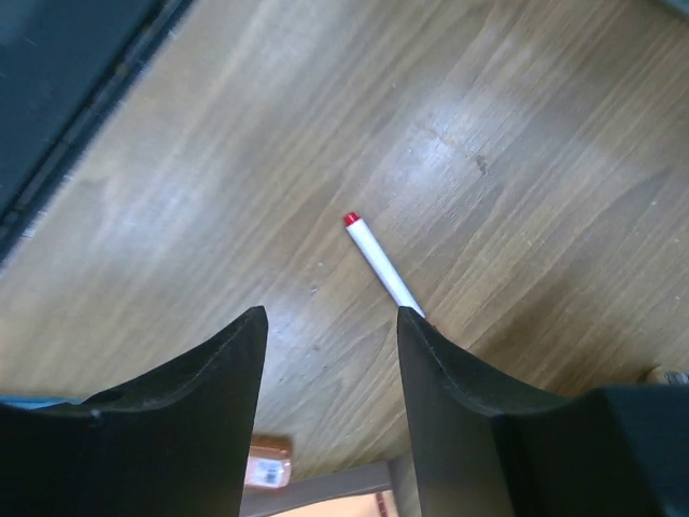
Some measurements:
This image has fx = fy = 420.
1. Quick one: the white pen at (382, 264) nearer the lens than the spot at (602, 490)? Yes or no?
No.
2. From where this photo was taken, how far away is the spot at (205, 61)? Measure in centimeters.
I'd estimate 21.2 centimeters.
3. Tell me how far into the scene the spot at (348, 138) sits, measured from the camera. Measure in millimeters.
223 millimeters from the camera.
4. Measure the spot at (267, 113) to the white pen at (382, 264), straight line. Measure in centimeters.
They're about 10.0 centimeters apart.
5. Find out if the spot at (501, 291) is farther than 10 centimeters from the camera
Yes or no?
Yes.
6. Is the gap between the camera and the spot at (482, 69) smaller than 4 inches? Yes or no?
No.
